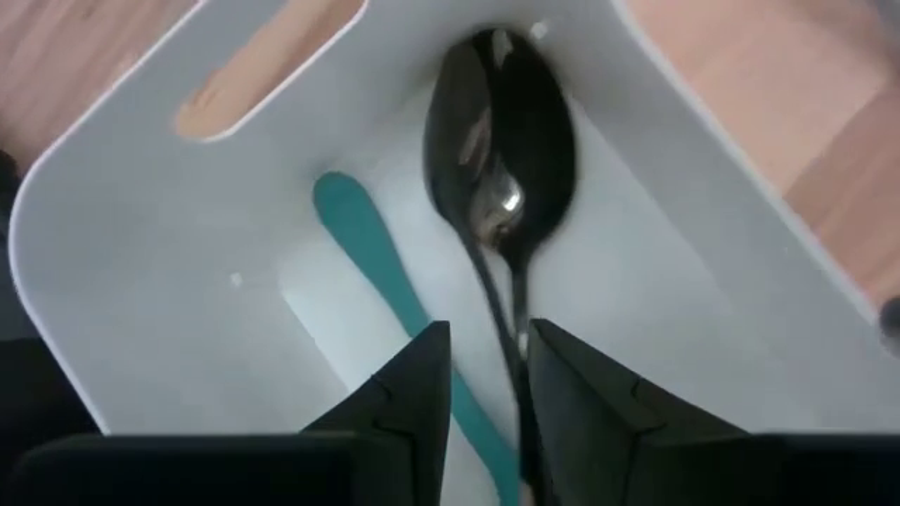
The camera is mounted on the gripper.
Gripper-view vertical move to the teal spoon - Up
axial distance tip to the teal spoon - 63 millimeters
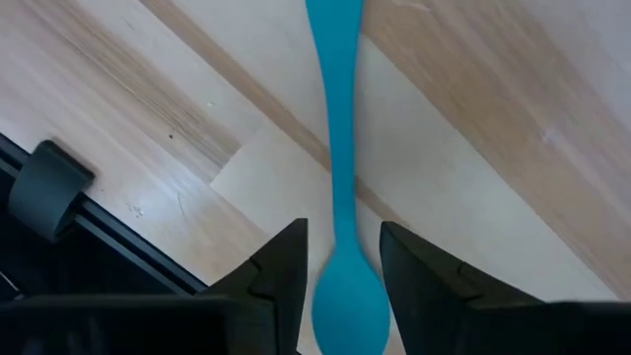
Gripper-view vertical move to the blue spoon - Down
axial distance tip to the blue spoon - 22 millimeters
